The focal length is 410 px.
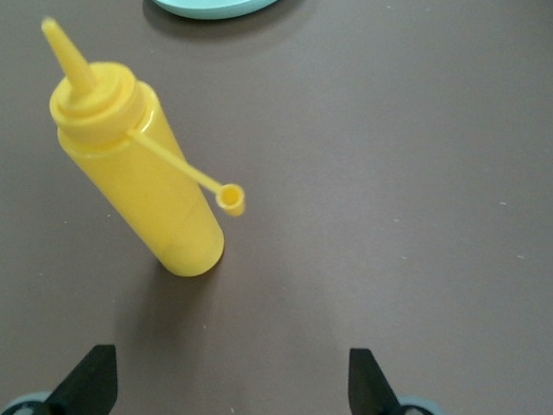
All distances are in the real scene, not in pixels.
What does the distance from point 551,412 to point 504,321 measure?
1.94 inches

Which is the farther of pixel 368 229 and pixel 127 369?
pixel 368 229

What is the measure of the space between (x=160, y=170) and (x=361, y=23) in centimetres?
29.8

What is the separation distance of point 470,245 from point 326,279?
3.82 inches

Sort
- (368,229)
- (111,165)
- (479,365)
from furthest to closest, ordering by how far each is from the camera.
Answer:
(368,229) → (479,365) → (111,165)

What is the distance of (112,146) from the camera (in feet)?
0.554

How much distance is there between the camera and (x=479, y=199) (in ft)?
0.945

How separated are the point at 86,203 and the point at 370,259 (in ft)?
0.746

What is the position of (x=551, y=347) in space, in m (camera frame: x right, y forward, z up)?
(0.156, 0.235, -0.080)

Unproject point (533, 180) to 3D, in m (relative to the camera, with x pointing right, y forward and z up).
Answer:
(0.181, 0.291, 0.019)

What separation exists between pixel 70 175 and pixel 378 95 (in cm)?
27.2

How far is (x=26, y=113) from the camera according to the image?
393mm

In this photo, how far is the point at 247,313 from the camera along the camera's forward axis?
26.4cm

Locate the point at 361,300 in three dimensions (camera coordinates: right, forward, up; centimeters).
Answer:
(5.4, 26.1, -5.9)

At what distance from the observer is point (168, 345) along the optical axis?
25.8 centimetres

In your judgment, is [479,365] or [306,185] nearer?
[479,365]

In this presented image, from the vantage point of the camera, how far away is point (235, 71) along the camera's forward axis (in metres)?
0.386

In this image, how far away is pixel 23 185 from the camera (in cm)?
34.5

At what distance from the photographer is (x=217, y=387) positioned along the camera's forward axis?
0.241 m

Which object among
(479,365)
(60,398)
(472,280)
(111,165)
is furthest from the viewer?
(472,280)

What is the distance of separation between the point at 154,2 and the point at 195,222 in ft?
1.136

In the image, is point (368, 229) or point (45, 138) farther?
point (45, 138)

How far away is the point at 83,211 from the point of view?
0.322 meters
